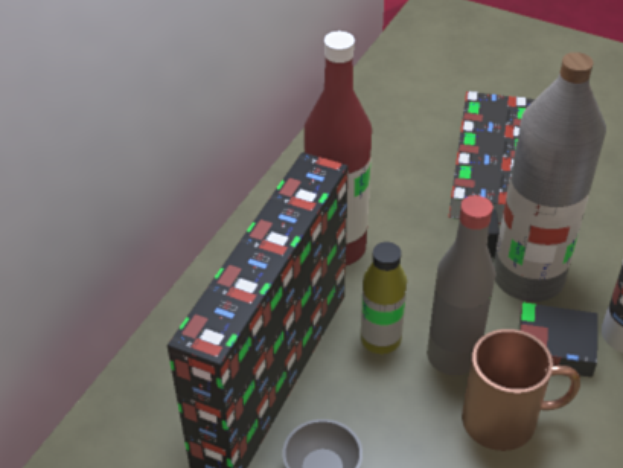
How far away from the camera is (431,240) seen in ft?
4.10

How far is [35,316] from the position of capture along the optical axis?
1.08 meters

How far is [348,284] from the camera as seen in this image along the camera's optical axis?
1197 millimetres

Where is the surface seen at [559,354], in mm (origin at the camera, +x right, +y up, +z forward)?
(273, -132, 1085)

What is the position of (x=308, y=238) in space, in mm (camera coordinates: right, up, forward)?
(-3, -5, 981)

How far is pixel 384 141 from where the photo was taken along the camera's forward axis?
1384 mm

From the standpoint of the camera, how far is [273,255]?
37.20 inches

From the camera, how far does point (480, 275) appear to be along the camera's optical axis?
99.6 cm

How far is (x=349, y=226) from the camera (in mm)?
1171

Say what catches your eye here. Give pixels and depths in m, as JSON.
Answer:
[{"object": "bowl", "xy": [322, 455], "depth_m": 1.025}]

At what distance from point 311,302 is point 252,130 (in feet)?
1.41

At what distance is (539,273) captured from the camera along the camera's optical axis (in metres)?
1.14
